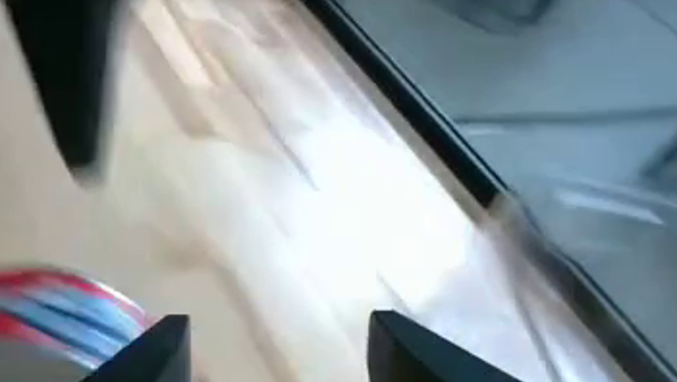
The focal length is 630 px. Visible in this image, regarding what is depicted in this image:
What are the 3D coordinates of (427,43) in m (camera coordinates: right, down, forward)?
(0.393, -0.677, 3.083)

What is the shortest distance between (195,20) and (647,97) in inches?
143.96

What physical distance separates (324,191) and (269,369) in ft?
0.489

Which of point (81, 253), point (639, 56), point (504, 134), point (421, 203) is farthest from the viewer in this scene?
point (639, 56)

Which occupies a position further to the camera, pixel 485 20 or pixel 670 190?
pixel 485 20

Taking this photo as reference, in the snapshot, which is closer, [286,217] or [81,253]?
[81,253]

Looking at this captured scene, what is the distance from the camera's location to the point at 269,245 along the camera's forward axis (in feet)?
1.183

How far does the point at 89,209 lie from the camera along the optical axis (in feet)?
1.043

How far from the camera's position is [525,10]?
380.7 centimetres

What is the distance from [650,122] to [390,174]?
3371 mm

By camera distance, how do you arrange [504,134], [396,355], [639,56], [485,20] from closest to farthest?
[396,355] < [504,134] < [485,20] < [639,56]

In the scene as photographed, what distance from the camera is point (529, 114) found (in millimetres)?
2964

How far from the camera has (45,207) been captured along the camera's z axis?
12.01 inches

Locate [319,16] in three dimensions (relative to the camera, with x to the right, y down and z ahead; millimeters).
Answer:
(-21, -161, 604)

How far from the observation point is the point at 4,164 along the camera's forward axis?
31.2cm

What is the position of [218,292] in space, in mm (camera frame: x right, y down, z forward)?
(-62, 52, 318)

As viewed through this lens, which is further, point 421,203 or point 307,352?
point 421,203

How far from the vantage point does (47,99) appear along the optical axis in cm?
20.1

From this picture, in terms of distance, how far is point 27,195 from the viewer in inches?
12.00

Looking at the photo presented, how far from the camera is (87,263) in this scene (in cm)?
29.3

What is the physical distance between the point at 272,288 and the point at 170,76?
0.610 feet

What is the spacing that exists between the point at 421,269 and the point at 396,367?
0.319 m

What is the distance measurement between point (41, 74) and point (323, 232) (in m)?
0.219
